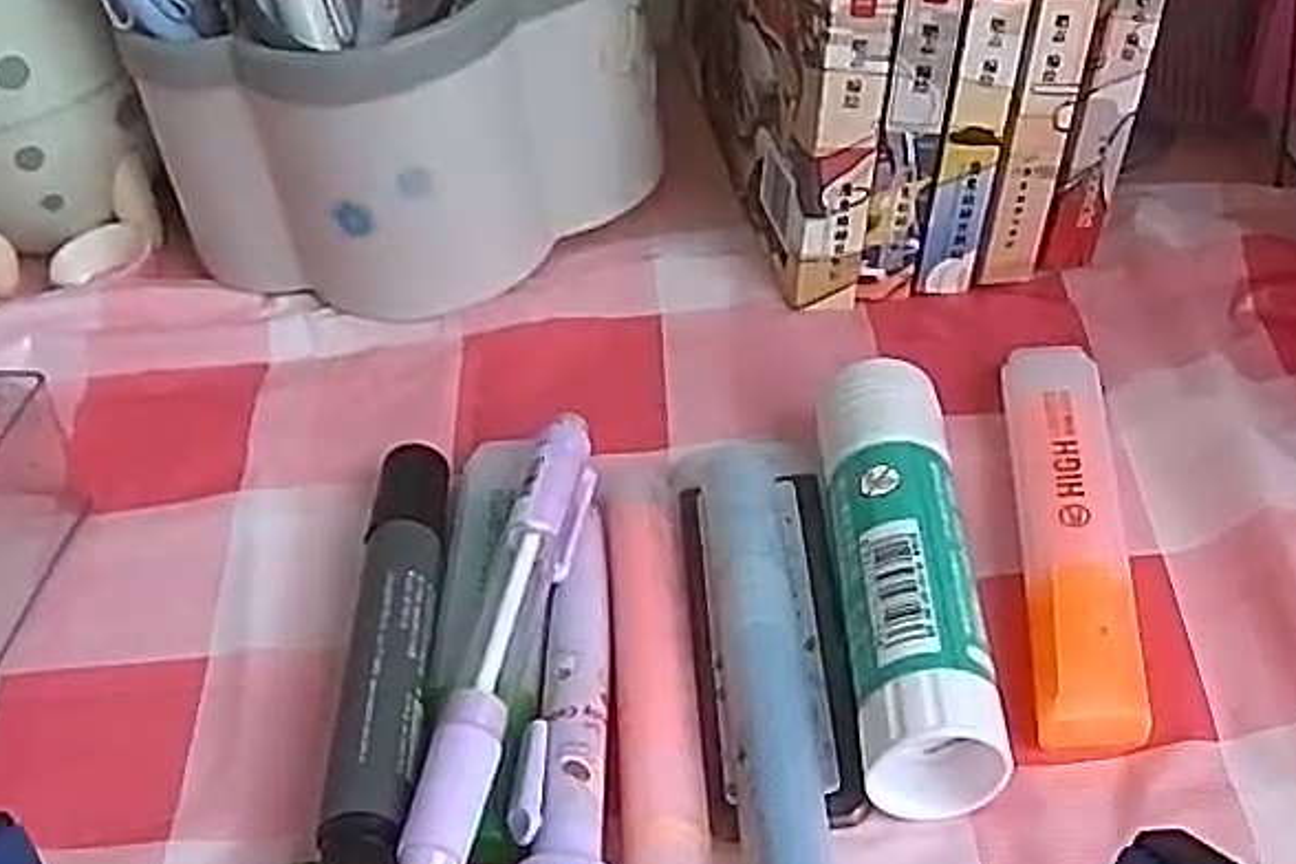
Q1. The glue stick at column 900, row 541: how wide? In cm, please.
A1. I'd put it at 2.7 cm.

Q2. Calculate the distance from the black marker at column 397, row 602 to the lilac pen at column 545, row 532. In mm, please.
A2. They're about 37 mm apart.

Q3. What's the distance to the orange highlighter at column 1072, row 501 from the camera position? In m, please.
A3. About 0.362 m from the camera.

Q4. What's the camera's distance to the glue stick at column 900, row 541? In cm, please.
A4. Close to 34.0 cm.

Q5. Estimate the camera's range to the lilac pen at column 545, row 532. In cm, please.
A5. Roughly 37.0 cm from the viewpoint.

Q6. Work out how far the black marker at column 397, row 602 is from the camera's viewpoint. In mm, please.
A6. 361 mm or so.

